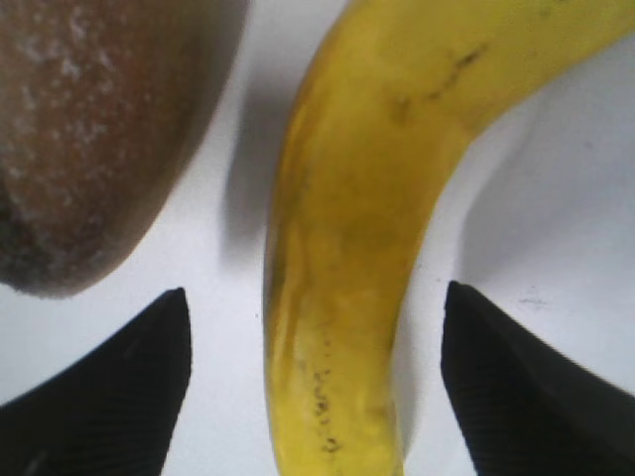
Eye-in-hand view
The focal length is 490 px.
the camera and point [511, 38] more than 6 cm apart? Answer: Yes.
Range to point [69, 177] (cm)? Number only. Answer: 8.1
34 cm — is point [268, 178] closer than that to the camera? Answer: Yes.
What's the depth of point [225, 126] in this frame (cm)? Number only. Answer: 13.1
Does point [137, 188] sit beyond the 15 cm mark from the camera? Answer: No.
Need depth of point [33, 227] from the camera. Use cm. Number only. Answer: 8.4
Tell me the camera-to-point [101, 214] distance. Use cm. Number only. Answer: 9.0
